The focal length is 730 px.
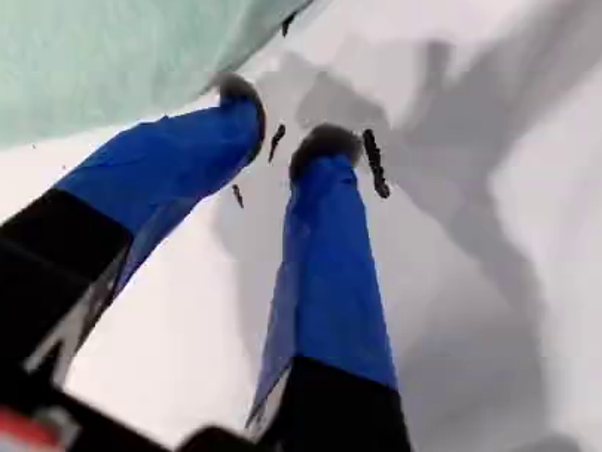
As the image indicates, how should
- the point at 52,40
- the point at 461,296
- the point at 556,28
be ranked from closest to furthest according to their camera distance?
the point at 556,28 < the point at 461,296 < the point at 52,40

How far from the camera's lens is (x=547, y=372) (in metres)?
0.17

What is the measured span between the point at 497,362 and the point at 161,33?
0.12 m

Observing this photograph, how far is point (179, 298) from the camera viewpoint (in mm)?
223

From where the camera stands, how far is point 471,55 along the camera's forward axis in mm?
165

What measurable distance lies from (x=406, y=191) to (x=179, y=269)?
7.8cm

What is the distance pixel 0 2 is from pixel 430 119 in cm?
13.7

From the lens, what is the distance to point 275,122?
0.631 feet

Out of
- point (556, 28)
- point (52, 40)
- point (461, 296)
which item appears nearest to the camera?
point (556, 28)

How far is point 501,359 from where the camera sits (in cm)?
18.0

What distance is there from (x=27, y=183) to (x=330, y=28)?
0.12m

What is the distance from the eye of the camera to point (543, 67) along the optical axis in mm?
158

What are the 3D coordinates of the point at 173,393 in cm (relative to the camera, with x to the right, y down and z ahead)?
(-4.1, 5.3, 23.3)

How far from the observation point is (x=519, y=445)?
7.22 inches

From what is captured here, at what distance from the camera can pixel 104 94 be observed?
213 millimetres

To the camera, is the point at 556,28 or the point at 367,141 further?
the point at 367,141

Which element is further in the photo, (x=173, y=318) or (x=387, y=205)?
(x=173, y=318)

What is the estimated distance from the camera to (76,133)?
22.4 centimetres

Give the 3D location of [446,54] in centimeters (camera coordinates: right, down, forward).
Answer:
(3.3, -3.9, 16.7)

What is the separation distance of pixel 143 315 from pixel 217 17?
0.324 ft

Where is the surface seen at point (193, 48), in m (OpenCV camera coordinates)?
(-0.028, -0.047, 0.192)

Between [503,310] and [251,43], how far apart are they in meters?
0.09

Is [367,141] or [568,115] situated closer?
[568,115]
